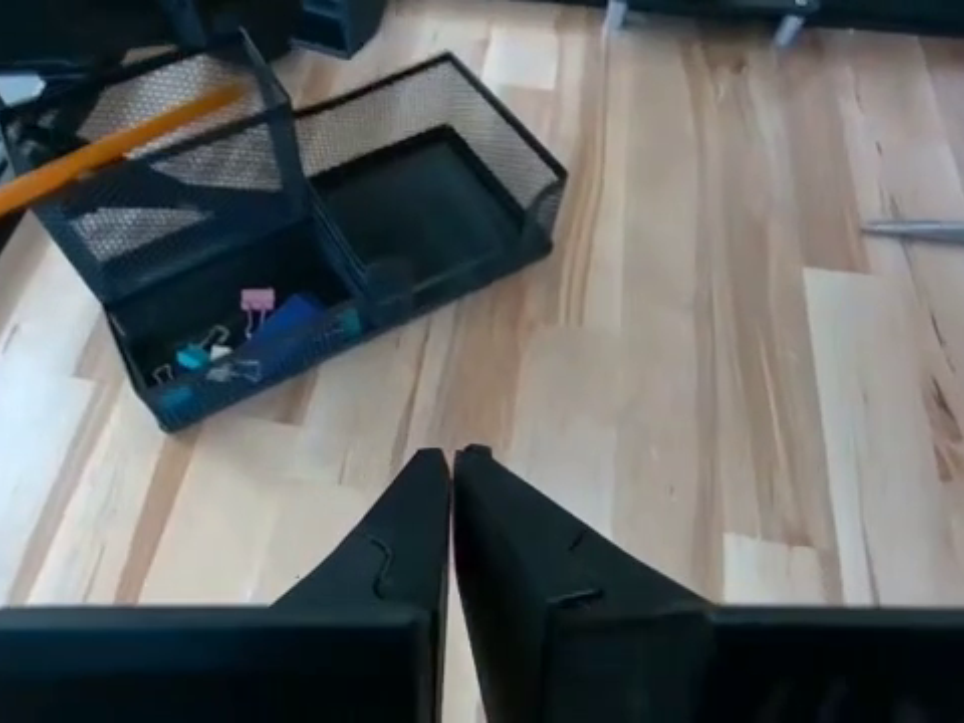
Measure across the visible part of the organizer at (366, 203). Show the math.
Physical size ~ 21.3 cm
Opposite edges: (82, 274), (483, 88)
Apparent size = sqrt((483 - 82)**2 + (274 - 88)**2) = 442 px
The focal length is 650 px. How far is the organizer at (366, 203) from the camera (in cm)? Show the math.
Distance from the camera = focal length * physical size / apparent size = 650 * 21.3 / 442 = 31.3 cm
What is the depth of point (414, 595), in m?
0.060
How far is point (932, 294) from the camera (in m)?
0.306
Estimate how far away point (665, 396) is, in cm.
28.4
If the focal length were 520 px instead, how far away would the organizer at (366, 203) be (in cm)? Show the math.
Distance from the camera = focal length * physical size / apparent size = 520 * 21.3 / 442 = 25.1 cm
